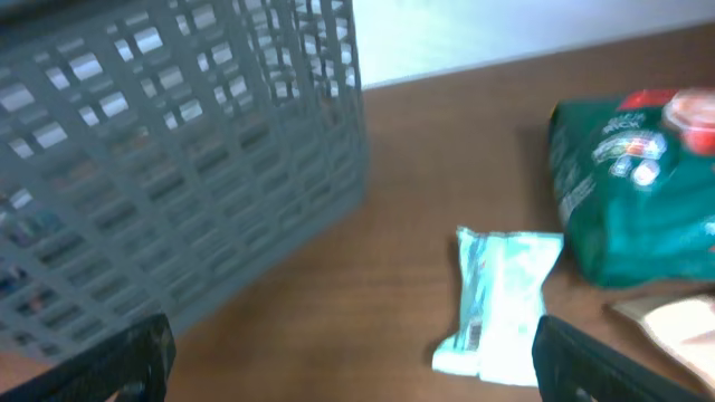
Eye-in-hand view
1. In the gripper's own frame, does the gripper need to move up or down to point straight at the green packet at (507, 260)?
Down
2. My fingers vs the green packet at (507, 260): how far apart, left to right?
Right: 4.5 in
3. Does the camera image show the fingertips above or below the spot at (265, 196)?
Below
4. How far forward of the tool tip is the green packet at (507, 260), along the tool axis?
6.3 in
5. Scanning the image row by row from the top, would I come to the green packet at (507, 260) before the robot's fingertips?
Yes
